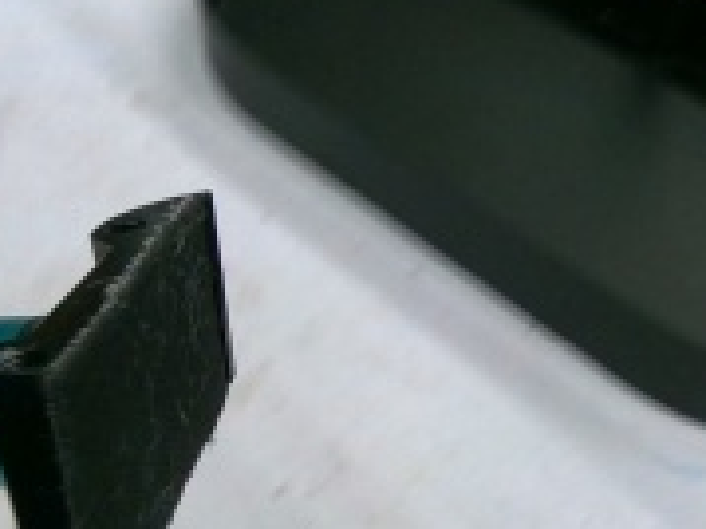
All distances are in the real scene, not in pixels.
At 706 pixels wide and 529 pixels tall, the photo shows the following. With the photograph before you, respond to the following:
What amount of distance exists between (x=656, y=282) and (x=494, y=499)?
9.0 centimetres

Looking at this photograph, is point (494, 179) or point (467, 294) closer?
point (467, 294)

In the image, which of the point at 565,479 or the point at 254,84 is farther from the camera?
the point at 254,84

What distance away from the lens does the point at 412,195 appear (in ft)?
0.832

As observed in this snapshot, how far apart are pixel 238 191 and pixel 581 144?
118 mm

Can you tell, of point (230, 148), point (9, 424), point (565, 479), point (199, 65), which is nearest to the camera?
point (9, 424)

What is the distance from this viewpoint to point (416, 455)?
0.213 m

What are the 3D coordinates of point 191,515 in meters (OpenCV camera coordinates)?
(-0.037, 0.058, 0.203)

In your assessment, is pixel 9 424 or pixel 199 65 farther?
pixel 199 65

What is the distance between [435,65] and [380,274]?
10.7 cm

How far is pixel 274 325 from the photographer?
24.0 cm

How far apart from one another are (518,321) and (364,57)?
5.16 inches

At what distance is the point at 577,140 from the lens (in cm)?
29.6

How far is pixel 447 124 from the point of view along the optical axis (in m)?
0.299

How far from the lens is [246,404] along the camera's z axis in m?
0.223

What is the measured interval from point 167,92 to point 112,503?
242mm

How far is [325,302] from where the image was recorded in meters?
0.245

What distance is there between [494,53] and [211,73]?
0.106 metres

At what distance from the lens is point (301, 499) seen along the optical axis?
20.5 centimetres

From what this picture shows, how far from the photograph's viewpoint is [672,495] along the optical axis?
8.06 inches

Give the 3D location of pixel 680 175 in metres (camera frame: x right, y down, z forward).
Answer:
(0.113, -0.031, 0.284)

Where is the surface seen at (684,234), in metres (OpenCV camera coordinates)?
(0.107, -0.010, 0.265)

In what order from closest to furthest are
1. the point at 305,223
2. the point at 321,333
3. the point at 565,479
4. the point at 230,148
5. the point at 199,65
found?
the point at 565,479 → the point at 321,333 → the point at 305,223 → the point at 230,148 → the point at 199,65
